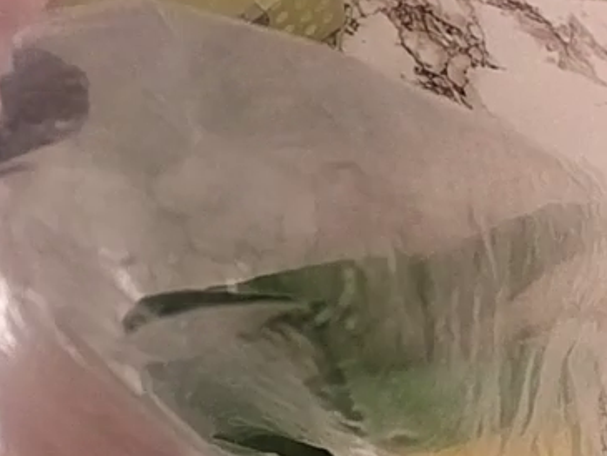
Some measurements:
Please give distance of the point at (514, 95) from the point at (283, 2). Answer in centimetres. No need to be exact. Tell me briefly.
Roughly 16 centimeters.
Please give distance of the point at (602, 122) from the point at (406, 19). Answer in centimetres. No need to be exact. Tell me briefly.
Roughly 15 centimeters.
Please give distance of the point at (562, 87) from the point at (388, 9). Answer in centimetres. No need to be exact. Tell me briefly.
Roughly 14 centimeters.
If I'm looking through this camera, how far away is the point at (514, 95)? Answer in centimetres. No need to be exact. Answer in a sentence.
I'd say 35 centimeters.
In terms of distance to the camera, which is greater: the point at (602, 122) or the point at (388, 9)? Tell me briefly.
Looks like the point at (388, 9).
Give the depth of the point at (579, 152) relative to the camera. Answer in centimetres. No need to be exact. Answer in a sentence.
It's roughly 33 centimeters from the lens.
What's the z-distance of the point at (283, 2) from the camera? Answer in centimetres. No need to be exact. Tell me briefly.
32 centimeters.
